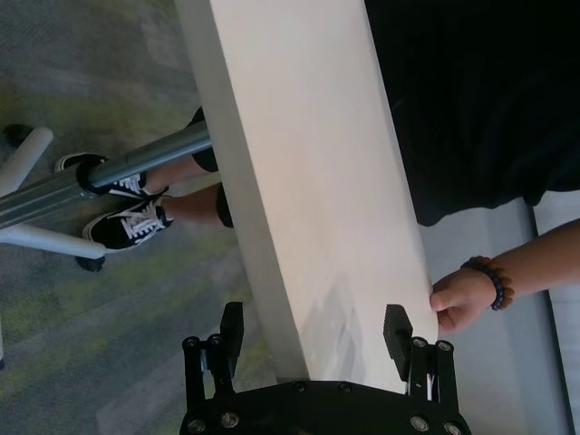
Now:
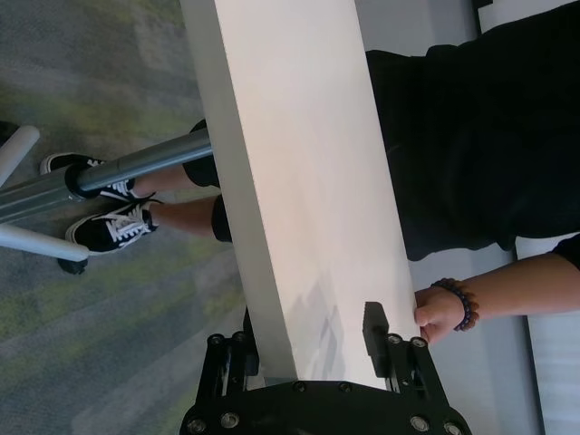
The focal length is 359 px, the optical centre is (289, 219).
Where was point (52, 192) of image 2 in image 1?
[64, 190]
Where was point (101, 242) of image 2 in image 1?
[117, 239]
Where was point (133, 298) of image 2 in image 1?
[151, 294]
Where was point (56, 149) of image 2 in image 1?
[70, 150]
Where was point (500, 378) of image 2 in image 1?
[524, 366]
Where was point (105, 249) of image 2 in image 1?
[121, 246]
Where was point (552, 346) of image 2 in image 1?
[578, 332]
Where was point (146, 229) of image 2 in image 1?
[160, 225]
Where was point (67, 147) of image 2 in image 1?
[80, 147]
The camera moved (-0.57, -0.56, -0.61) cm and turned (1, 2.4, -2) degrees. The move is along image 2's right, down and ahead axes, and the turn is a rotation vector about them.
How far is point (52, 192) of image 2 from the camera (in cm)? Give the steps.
Match in image 1: (64, 190)
Lens distortion: small
Without the rotation = (64, 190) rotated by (-1, -2.4, 2) degrees = (44, 187)
Parallax in x = 44 − 52 = -8 px, too small to triangulate
Depth ≈ 46.8 cm
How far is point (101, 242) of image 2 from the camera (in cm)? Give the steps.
Match in image 1: (117, 239)
Lens distortion: small
Without the rotation = (117, 239) rotated by (-1, -2.4, 2) degrees = (97, 239)
Parallax in x = 97 − 101 = -4 px, too small to triangulate
Depth ≈ 88.3 cm
